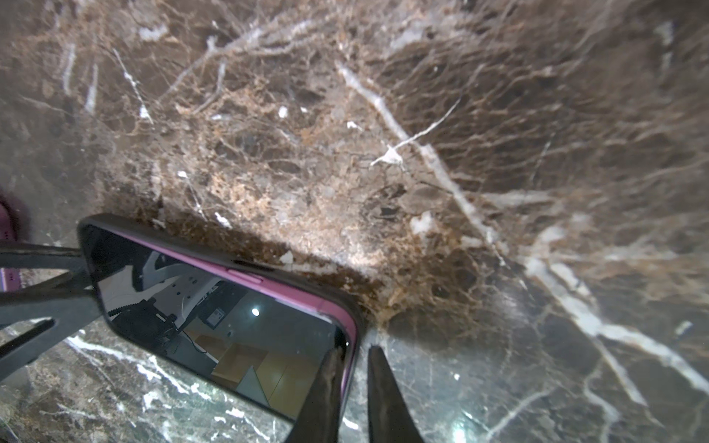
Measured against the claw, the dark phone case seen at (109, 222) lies left.
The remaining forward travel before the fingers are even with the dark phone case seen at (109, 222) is 0.046 meters.
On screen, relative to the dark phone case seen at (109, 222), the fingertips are lower.
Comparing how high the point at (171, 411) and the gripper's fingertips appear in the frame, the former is lower.
